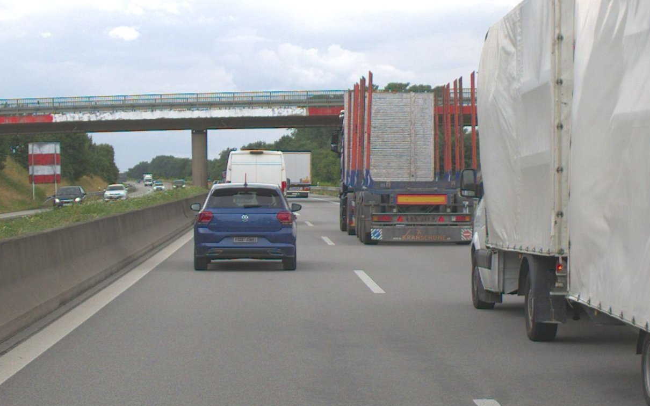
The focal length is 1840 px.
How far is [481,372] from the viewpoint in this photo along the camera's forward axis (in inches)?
572

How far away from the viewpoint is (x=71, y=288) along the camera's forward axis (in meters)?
21.7

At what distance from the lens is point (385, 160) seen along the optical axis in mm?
40647

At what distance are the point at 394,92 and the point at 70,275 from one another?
28.8 meters

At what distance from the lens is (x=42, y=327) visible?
61.6ft

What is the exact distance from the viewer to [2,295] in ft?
57.0

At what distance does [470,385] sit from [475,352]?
2.57 meters

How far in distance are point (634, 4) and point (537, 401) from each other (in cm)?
276

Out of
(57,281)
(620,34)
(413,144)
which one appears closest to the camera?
(620,34)

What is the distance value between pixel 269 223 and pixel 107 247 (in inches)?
103

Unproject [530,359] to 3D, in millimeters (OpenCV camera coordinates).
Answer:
(1752, 1320, 15724)

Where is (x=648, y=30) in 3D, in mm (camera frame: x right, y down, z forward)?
(2078, -1104, 11896)

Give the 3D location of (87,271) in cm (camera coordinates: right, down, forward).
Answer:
(-313, 89, 2418)

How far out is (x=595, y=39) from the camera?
14.6 metres

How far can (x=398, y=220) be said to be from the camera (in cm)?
4039

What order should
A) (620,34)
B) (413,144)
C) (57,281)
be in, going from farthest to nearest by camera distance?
(413,144)
(57,281)
(620,34)

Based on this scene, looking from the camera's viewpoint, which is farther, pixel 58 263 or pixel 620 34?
pixel 58 263

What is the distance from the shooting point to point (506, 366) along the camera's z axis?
15.0m

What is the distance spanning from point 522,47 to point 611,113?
3.54 meters

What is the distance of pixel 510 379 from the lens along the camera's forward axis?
14.0 meters

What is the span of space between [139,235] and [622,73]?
22.5m
